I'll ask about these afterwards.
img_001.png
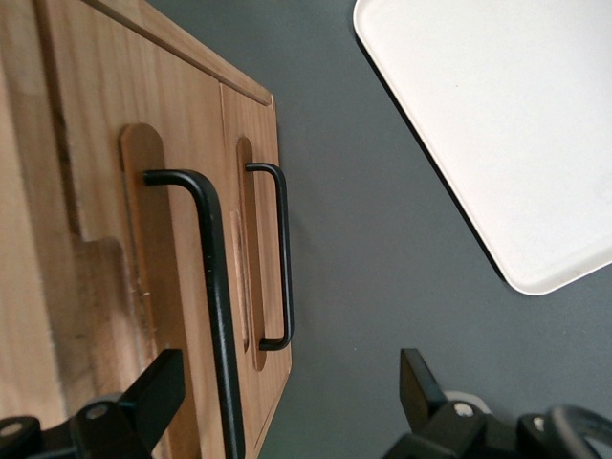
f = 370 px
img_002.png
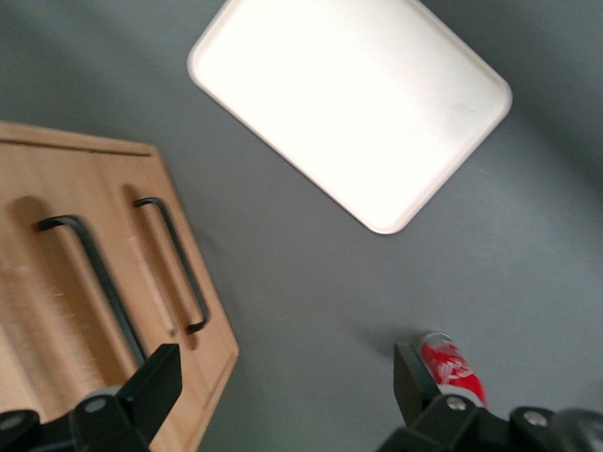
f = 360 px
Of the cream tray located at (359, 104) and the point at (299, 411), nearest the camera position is the cream tray located at (359, 104).
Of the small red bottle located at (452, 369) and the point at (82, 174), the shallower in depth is the point at (82, 174).
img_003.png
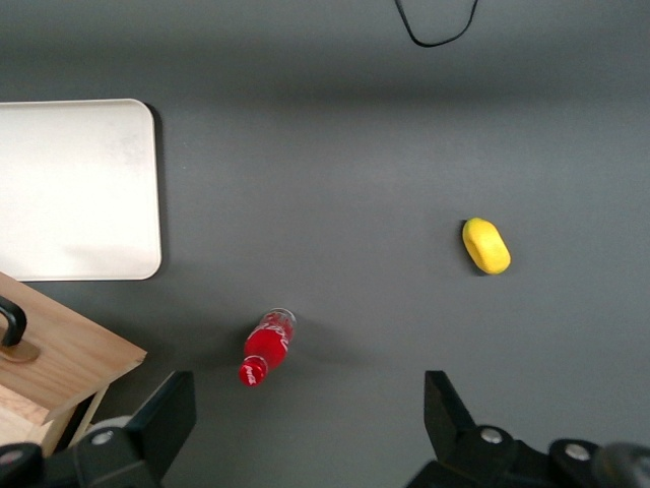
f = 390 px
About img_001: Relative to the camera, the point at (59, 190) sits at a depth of 12.7 cm.
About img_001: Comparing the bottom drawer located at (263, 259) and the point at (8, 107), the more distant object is the bottom drawer located at (263, 259).
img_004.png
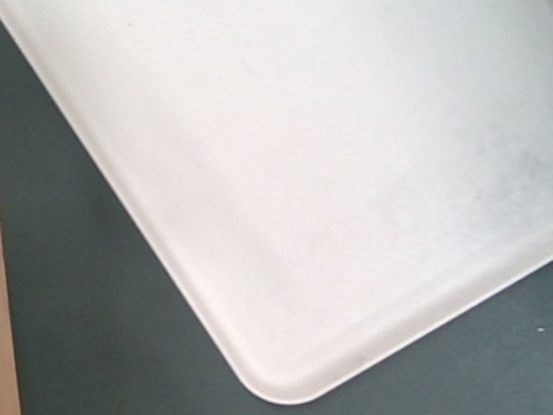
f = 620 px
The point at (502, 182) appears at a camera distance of 37.7 cm.
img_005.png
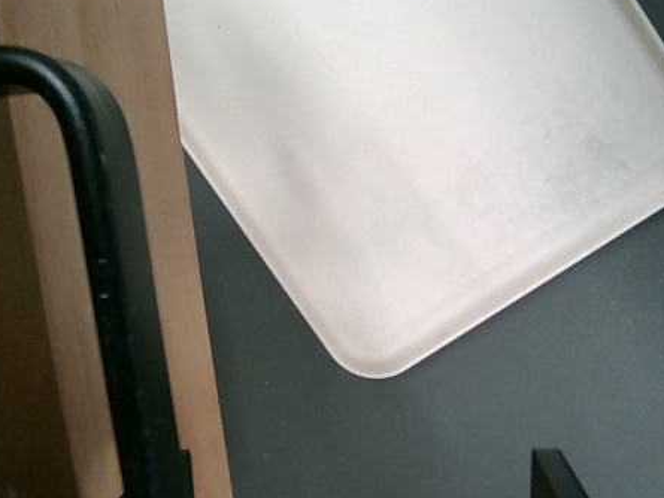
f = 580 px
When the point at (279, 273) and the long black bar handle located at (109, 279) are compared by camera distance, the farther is the point at (279, 273).
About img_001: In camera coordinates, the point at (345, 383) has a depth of 48.2 cm.
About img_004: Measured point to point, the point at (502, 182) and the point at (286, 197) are 12.5 cm apart.
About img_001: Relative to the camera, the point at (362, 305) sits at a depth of 45.8 cm.
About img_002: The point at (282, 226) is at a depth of 54.6 cm.
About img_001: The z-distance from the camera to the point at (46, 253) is 12.2 cm.
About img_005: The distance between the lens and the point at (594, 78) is 33.1 cm.
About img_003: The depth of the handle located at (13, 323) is 33.1 cm.
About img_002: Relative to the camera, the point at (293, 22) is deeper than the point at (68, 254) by 20.8 cm.
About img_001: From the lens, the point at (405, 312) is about 45.0 cm away.
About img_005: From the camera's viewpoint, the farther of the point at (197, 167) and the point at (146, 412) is the point at (197, 167).
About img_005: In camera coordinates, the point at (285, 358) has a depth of 39.8 cm.
